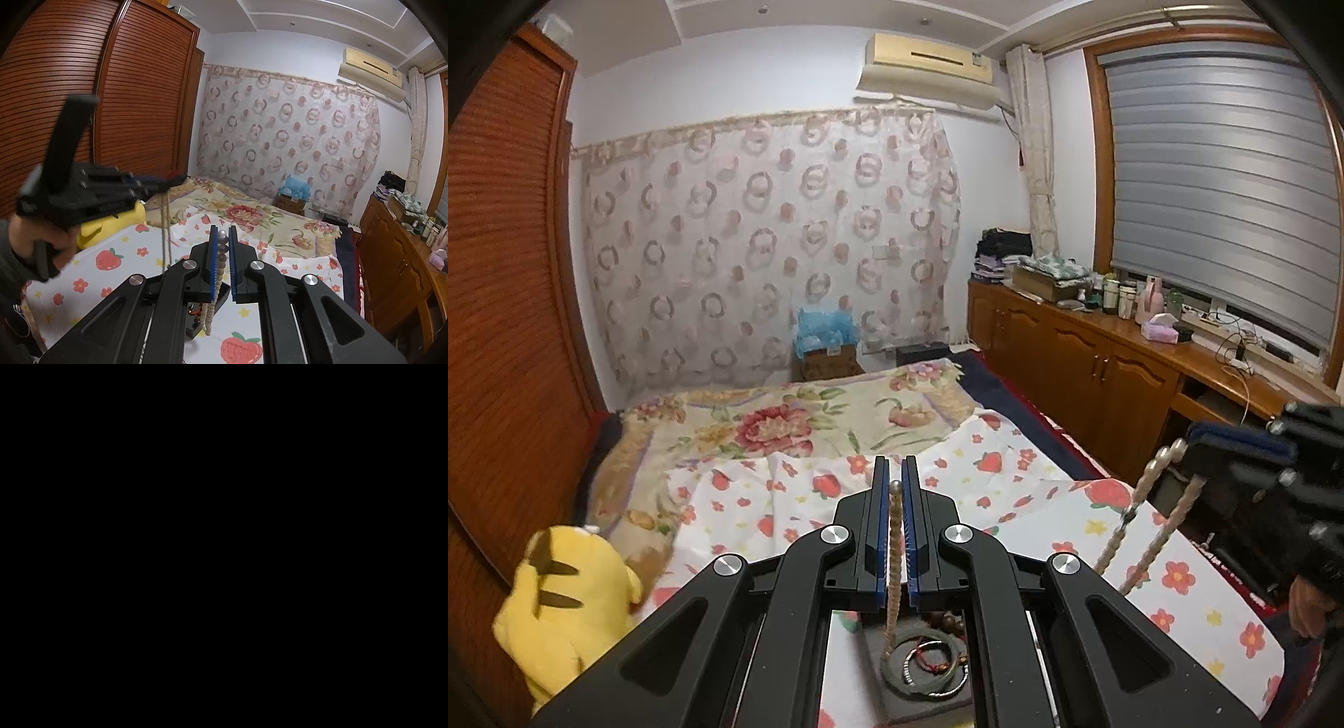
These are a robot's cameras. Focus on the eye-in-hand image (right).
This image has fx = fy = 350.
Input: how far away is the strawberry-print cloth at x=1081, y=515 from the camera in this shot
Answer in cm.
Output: 39.4 centimetres
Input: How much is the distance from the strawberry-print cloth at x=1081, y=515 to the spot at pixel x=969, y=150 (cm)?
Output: 224.4 centimetres
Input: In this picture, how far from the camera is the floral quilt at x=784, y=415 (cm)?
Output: 116.2 centimetres
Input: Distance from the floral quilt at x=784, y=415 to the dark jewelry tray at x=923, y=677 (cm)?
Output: 103.5 centimetres
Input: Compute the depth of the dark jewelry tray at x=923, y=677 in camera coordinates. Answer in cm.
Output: 22.5 centimetres
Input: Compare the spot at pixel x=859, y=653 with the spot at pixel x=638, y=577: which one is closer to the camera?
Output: the spot at pixel x=859, y=653
